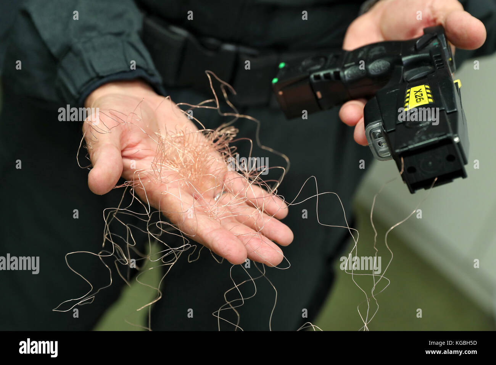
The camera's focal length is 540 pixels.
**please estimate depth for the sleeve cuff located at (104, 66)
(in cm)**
I'd estimate 47.5 cm.

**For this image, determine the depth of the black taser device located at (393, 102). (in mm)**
Looks like 408 mm.

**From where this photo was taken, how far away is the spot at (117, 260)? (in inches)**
About 21.6 in from the camera.

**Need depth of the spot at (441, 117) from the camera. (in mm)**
I'd say 379 mm.

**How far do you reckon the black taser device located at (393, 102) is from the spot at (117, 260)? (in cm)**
Just about 31.4 cm.

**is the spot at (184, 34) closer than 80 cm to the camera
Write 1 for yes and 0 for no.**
1

